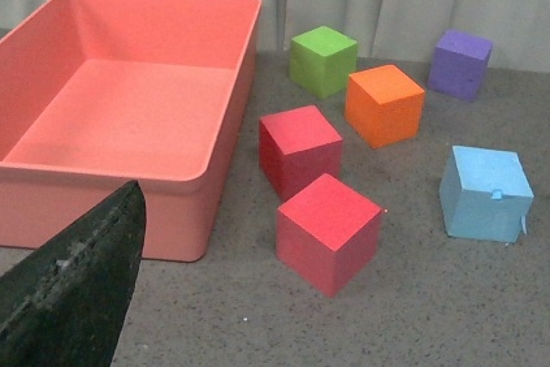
### In this wrist-cam shot, is the blue block seen at (485, 189) on the left or the right side of the fingers?
[1] left
[2] right
2

### Tool tip moves 8 in along its heading. Still short of the blue block seen at (485, 189) afterwards?
[1] No
[2] Yes
2

